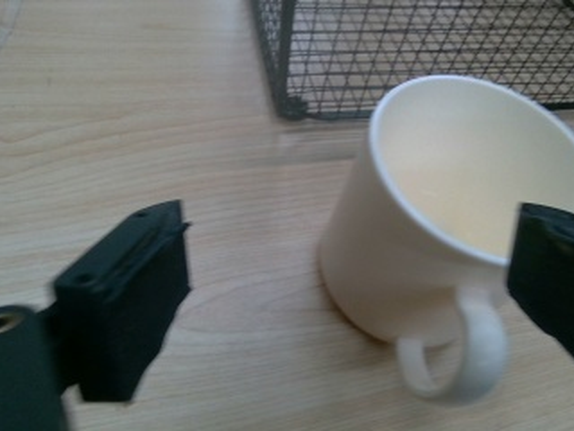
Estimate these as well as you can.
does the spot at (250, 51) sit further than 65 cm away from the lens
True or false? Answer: False.
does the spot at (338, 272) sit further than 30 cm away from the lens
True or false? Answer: False.
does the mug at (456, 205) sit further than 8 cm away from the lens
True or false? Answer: True.
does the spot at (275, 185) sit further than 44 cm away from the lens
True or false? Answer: False.
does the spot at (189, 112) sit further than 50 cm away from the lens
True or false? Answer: False.
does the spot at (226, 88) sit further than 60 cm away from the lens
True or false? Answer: False.
